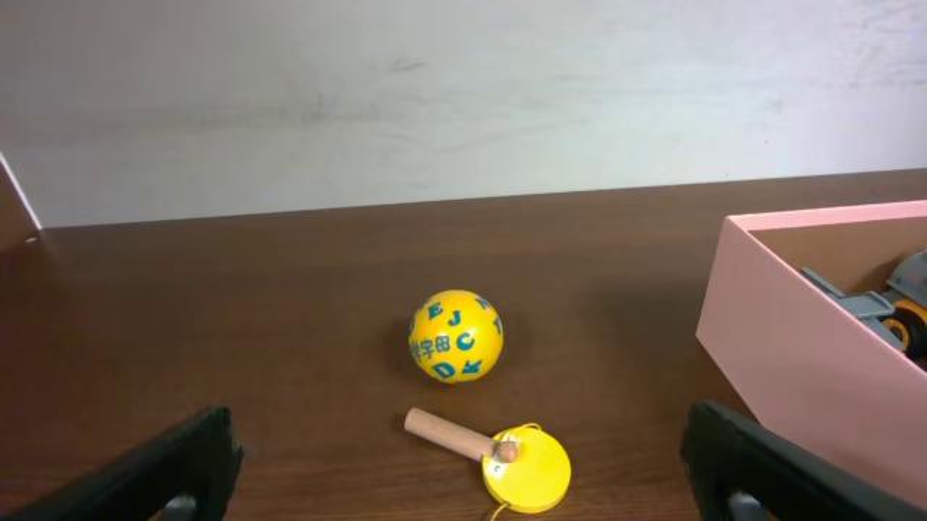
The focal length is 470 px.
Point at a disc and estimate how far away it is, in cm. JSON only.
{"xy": [529, 482], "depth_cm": 25.6}
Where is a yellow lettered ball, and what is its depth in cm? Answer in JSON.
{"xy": [455, 330], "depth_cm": 30.2}
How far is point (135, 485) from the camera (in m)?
0.07
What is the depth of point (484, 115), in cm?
57.9
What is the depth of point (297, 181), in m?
0.61
